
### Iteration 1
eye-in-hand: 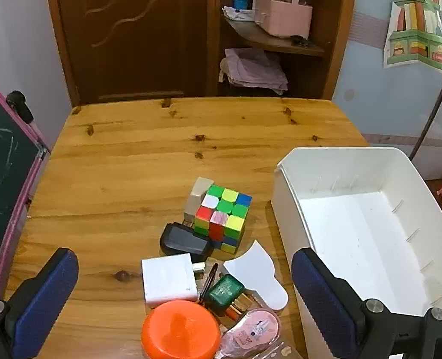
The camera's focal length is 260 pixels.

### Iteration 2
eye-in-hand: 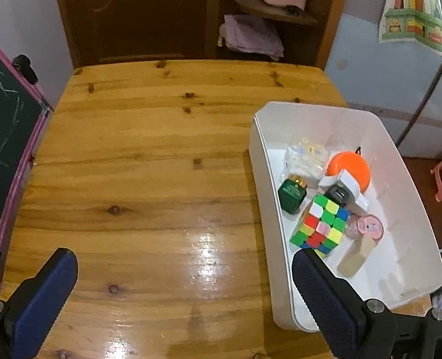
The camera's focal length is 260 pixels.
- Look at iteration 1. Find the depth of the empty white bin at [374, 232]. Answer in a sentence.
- The empty white bin at [374, 232] sits about 35.3 cm away.
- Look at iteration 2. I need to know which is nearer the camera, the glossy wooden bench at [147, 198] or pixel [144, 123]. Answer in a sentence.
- I'd say the glossy wooden bench at [147, 198].
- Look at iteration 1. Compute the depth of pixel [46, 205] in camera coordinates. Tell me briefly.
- 33.5 cm.
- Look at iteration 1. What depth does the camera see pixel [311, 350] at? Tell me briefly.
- Maybe 21.9 cm.
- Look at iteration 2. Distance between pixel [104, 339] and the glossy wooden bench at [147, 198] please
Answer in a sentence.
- I'd say 20.2 cm.
